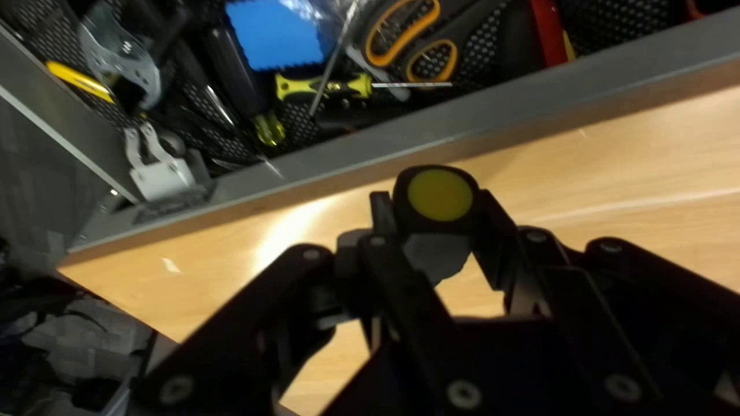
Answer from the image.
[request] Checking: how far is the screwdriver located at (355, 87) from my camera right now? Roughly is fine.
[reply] 375 millimeters.
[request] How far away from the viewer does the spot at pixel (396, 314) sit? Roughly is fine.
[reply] 89 millimeters.
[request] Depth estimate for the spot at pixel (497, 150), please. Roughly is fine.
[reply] 224 millimeters.
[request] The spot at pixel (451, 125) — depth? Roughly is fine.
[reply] 256 millimeters.
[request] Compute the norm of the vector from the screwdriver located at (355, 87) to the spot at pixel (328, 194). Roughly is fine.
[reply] 142 millimeters.
